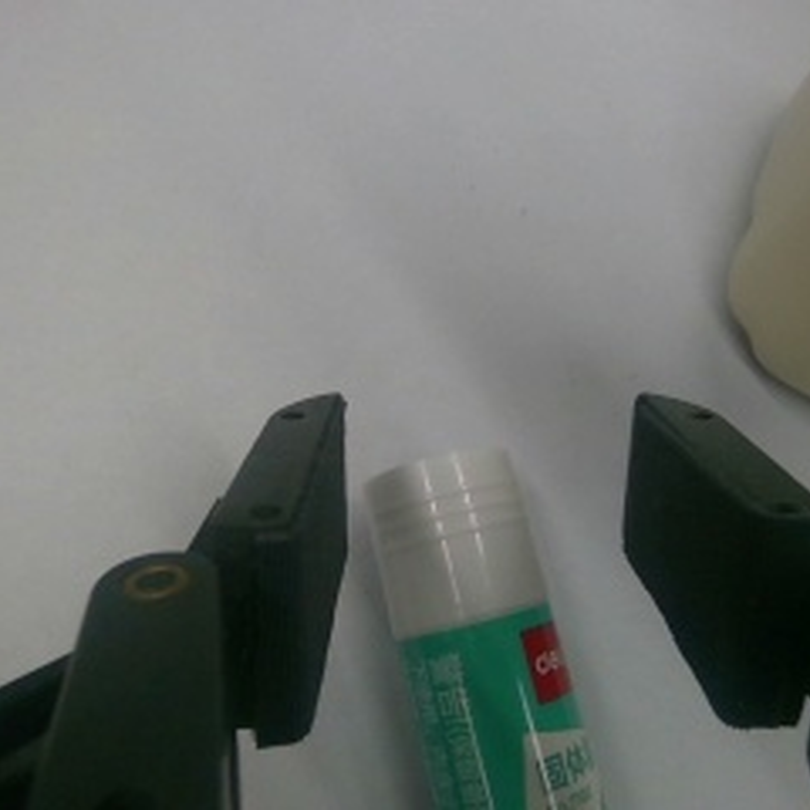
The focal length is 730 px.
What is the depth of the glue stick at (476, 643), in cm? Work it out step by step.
True size ≈ 2.5 cm
Endpoints: (401, 663), (555, 624)
Apparent size = √((555 - 401)² + (663 - 624)²) = 159 px
Distance from the camera = focal length · true size / apparent size = 730 · 2.5 / 159 = 11.5 cm
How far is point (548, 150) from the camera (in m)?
0.16
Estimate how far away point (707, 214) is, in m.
0.16
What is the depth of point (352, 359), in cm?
14.0
